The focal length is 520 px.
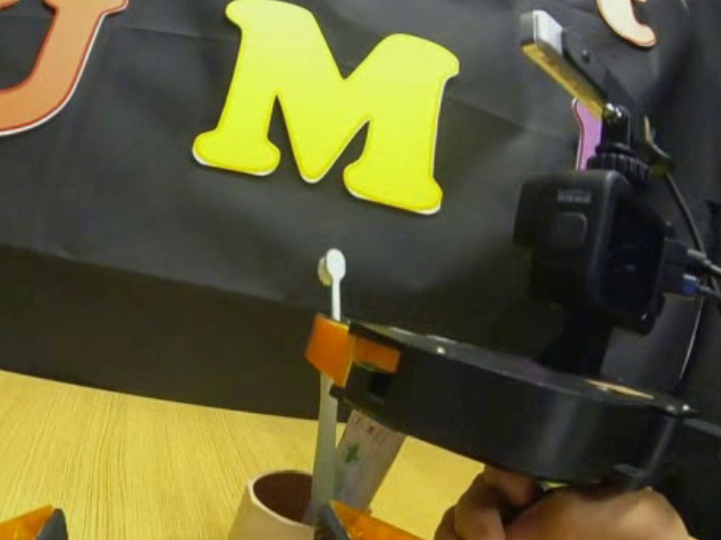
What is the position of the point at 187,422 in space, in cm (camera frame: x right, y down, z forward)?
(-19.1, 19.8, 52.9)

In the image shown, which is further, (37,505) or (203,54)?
(203,54)

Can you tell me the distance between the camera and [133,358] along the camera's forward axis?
561 millimetres

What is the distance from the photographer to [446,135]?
719 millimetres

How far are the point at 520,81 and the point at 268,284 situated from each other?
571 mm

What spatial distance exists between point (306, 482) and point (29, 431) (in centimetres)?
28.5

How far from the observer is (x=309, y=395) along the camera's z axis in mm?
661

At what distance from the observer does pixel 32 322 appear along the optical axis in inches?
19.95

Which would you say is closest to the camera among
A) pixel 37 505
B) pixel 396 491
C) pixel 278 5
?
pixel 37 505

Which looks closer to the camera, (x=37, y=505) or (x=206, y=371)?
(x=37, y=505)

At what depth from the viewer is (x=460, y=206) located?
72.7cm

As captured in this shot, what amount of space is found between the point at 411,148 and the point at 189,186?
31.2 centimetres

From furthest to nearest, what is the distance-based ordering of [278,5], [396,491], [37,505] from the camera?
1. [278,5]
2. [396,491]
3. [37,505]

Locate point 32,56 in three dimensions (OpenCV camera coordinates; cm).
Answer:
(-39.4, -33.5, 50.4)

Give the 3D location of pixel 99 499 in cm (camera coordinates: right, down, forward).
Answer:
(-18.5, 19.7, 30.5)

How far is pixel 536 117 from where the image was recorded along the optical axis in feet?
2.56

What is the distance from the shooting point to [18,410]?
40.1 cm

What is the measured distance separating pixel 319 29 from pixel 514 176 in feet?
1.23

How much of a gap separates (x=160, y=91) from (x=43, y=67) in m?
0.16

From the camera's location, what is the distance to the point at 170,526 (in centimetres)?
30.5

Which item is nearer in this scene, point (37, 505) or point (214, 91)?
point (37, 505)

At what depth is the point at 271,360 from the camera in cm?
63.5

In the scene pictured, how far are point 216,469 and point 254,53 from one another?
578mm
